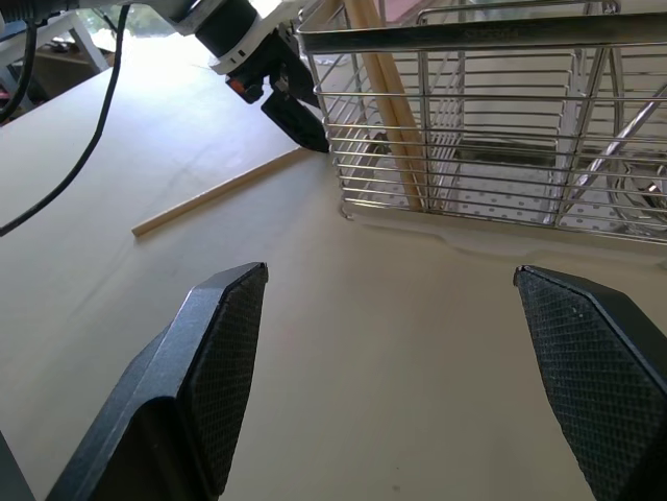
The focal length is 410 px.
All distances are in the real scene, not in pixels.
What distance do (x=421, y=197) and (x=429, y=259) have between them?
0.05m

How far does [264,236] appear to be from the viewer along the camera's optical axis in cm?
32.7

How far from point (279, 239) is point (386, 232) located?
0.271 feet

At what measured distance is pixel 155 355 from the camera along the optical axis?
63mm

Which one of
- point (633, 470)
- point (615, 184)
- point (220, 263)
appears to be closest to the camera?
point (633, 470)

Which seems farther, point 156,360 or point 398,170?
point 398,170

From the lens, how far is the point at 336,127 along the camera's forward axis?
290 millimetres

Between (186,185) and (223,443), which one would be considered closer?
(223,443)

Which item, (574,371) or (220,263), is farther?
(220,263)

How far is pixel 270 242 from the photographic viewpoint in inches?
12.62

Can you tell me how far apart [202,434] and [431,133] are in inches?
8.84

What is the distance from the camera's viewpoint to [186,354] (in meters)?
0.06

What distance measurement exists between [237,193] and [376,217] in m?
0.14

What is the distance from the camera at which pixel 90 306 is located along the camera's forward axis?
1.028 ft

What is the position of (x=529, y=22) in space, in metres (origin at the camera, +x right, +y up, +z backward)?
(0.080, 0.090, -0.160)

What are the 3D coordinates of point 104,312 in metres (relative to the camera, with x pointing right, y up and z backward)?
(-0.167, -0.046, -0.306)

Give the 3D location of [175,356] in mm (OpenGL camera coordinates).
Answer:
(-23, -16, -62)

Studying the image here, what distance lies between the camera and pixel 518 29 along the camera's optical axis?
0.16m

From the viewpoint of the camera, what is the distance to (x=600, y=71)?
6.80 inches

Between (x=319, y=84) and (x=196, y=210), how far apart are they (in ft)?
0.59

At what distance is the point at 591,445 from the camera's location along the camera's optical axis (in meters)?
0.07

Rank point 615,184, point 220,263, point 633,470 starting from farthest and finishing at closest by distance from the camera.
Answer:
point 220,263 > point 615,184 > point 633,470

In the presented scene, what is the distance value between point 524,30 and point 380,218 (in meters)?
0.17
